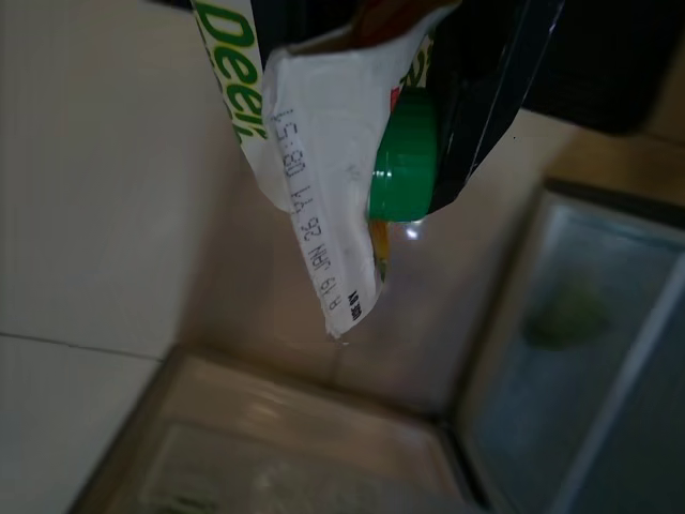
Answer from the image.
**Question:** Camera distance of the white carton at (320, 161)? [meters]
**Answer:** About 0.064 m.

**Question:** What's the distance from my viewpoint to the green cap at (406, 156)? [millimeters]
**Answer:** It's 73 mm away.

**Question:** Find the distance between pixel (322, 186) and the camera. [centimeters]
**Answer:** Its depth is about 6.6 cm.

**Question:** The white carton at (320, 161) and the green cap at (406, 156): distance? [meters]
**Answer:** Straight line: 0.017 m.

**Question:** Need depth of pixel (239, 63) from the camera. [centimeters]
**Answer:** Roughly 7.9 cm.

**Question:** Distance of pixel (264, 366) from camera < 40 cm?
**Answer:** no

